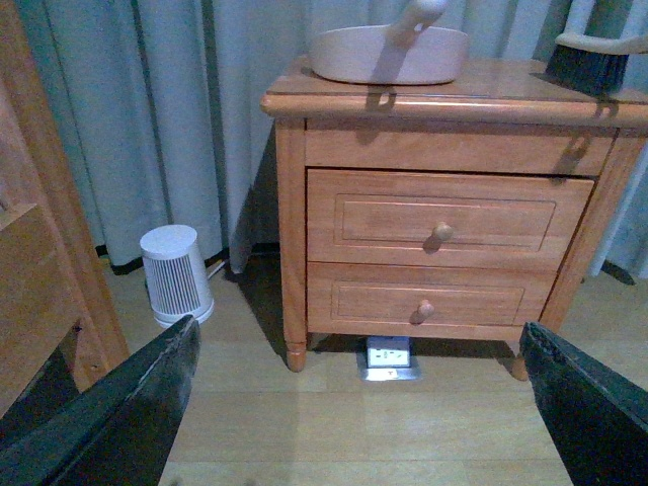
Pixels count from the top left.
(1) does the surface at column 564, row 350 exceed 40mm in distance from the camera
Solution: yes
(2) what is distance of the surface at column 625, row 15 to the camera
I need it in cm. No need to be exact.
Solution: 63cm
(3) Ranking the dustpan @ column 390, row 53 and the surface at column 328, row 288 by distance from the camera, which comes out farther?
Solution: the surface at column 328, row 288
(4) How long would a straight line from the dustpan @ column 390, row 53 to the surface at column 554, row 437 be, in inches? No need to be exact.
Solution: 19in
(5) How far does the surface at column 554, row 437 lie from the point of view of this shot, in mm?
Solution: 90mm
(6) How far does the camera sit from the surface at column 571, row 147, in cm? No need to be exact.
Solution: 50cm
